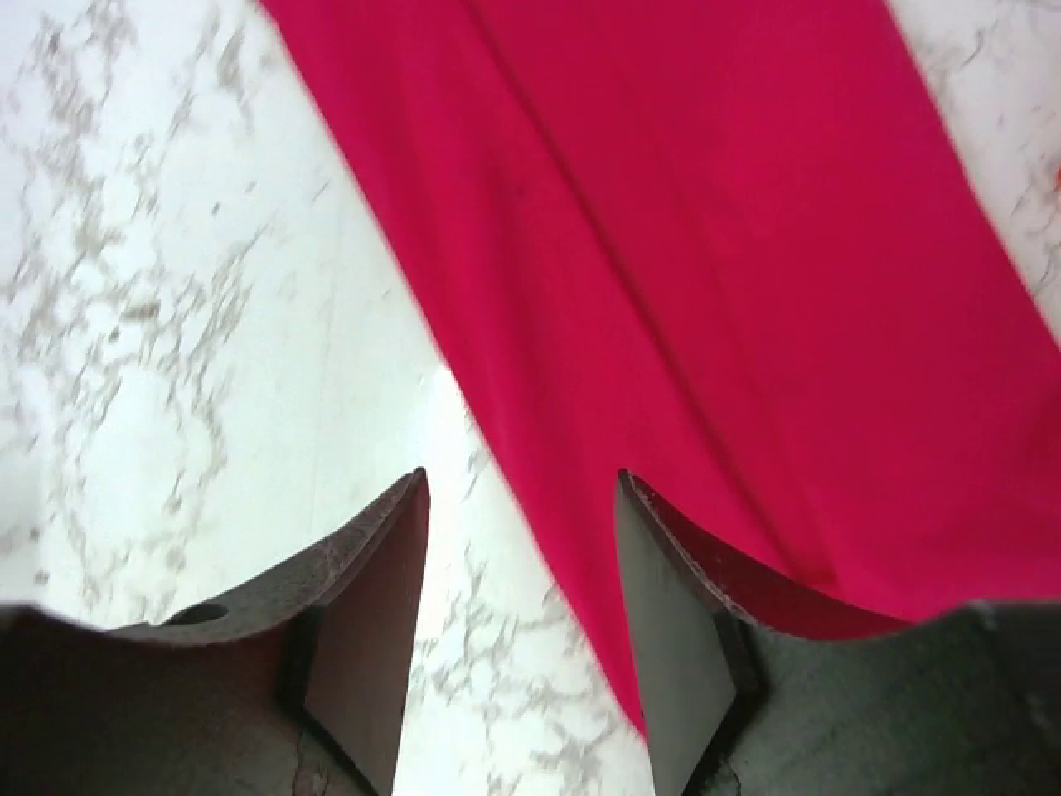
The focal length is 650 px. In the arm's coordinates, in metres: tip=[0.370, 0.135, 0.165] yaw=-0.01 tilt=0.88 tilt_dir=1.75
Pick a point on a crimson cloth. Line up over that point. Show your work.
Crimson cloth: pixel (705, 264)
Spot straight below the gripper: (593, 444)
Error right in the picture ~ 0.048 m
Error up in the picture ~ 0.077 m
Picture right, in the arm's axes = (cos(yaw), sin(yaw)) = (cos(-0.01), sin(-0.01)) = (1.000, -0.010)
Picture up, in the arm's axes = (-sin(yaw), cos(yaw)) = (0.010, 1.000)
Move = error right * picture right + error up * picture up = 0.048 * (1.000, -0.010) + 0.077 * (0.010, 1.000) = (0.049, 0.077) m
Target = tip + move = (0.370, 0.135) + (0.049, 0.077) = (0.419, 0.212) m
Length of the move = sqrt(0.049**2 + 0.077**2) = 0.091 m
Lined up before moving (within 0.02 m)? 0.091 >= 0.02, so no
